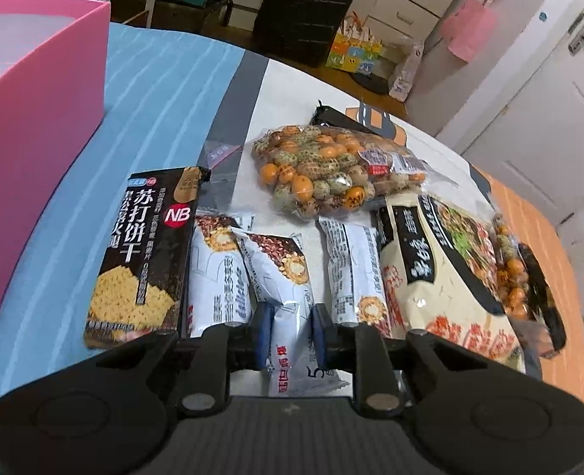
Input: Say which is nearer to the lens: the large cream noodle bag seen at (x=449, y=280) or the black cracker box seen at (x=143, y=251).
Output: The black cracker box.
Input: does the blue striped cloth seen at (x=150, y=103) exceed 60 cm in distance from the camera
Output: No.
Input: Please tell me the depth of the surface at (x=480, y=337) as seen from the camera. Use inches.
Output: 6.8 in.
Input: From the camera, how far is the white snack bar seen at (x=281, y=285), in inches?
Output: 5.6 in.
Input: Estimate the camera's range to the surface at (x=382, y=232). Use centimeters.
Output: 22.2 cm.
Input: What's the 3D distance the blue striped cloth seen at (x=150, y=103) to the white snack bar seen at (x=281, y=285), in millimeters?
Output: 215 mm.
